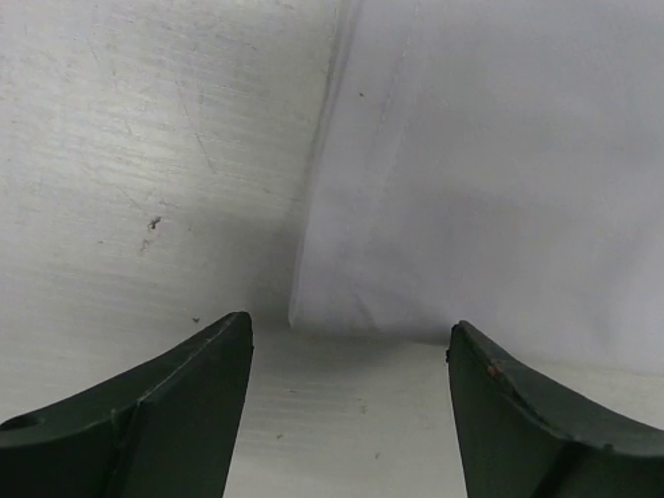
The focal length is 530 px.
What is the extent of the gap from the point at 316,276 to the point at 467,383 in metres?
0.06

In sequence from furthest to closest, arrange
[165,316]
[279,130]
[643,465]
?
[165,316] > [279,130] > [643,465]

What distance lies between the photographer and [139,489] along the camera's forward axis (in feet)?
0.26

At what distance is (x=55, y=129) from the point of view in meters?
0.13

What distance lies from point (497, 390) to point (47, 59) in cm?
12.3

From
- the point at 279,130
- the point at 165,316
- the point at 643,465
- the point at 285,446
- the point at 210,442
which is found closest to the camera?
the point at 643,465

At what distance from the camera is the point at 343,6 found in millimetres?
123

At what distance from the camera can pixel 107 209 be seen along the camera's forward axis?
14.2 cm

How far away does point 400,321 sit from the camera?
0.16 meters

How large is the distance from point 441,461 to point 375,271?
0.08 meters

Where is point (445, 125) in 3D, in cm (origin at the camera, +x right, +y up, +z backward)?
(2.9, 3.2, -13.4)

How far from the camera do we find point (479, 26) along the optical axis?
0.409ft

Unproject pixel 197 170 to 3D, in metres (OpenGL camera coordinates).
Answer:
(-0.034, 0.020, -0.138)

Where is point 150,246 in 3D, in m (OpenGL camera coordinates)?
(-0.049, 0.000, -0.146)

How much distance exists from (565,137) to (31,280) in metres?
0.15

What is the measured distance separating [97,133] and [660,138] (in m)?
0.15

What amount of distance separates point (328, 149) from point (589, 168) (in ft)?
0.23

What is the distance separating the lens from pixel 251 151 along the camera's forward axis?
136 millimetres

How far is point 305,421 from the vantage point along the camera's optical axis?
0.17 meters

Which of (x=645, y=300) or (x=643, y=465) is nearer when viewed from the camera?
(x=643, y=465)

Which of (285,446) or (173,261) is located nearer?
(173,261)

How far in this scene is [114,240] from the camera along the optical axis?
5.72 inches
